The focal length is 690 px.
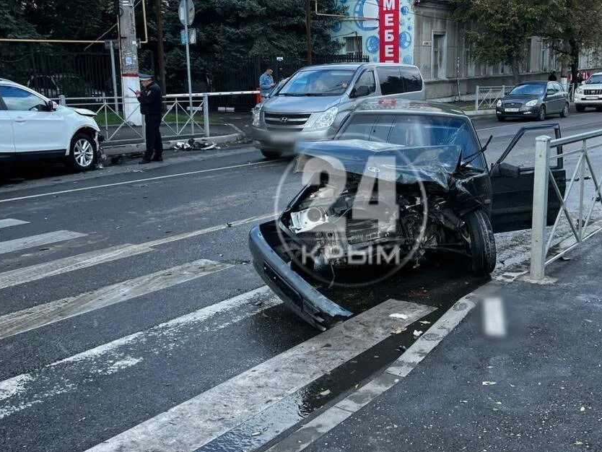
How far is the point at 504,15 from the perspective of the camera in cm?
3388

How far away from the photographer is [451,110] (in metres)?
7.11

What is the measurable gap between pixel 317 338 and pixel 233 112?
938 inches

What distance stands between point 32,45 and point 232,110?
9.15 m

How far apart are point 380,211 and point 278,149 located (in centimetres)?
937

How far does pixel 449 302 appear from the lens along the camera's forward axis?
19.1 feet

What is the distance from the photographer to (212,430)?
12.7 feet

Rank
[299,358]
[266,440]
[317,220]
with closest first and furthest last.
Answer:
[266,440] < [299,358] < [317,220]

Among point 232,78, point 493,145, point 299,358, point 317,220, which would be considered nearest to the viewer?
point 299,358

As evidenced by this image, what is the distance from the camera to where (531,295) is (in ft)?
19.1

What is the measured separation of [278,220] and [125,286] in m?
1.62

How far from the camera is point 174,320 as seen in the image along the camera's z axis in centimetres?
556

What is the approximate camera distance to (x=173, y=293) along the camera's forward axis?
245 inches

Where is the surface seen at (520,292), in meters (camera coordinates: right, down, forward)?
(1.94, 0.58, 5.94)

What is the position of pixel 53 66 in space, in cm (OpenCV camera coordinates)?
(-701, -455, 1993)

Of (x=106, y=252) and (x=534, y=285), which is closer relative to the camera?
(x=534, y=285)

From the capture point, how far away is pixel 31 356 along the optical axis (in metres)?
4.98

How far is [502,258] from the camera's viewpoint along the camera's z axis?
723cm

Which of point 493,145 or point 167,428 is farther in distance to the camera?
point 493,145

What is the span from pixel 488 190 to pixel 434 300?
1.29 meters

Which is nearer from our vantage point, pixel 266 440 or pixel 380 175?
pixel 266 440

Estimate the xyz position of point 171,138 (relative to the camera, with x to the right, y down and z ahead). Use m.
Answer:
(-3.52, -2.40, 18.98)

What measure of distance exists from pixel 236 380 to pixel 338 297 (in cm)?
176
